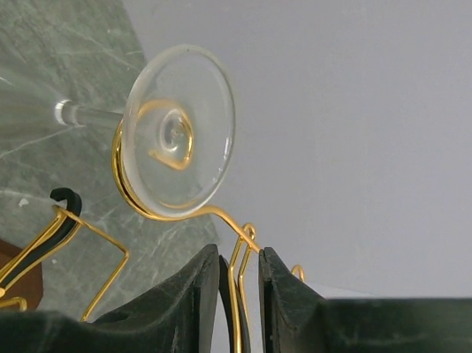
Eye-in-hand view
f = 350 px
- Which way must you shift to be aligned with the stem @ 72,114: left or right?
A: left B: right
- A
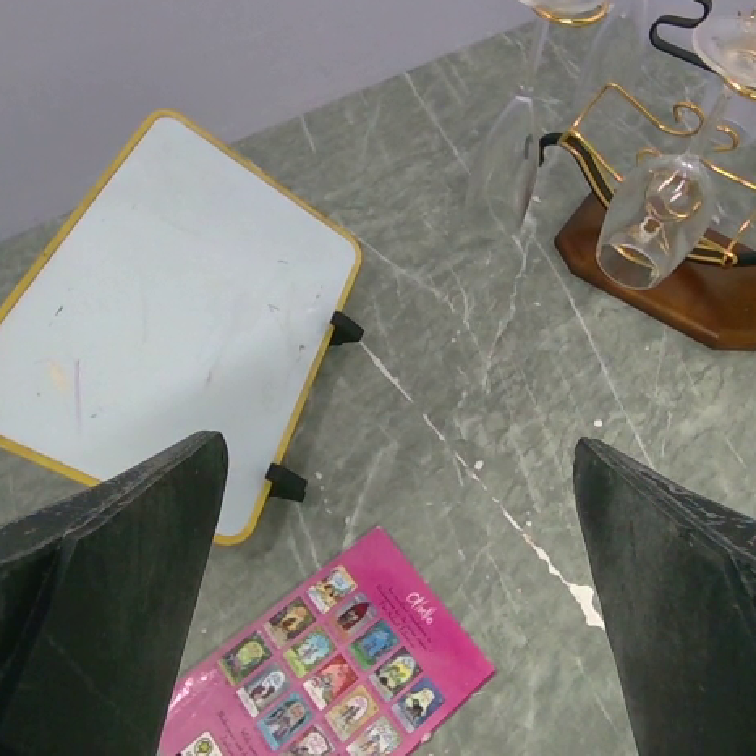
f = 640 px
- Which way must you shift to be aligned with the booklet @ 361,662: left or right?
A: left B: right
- A
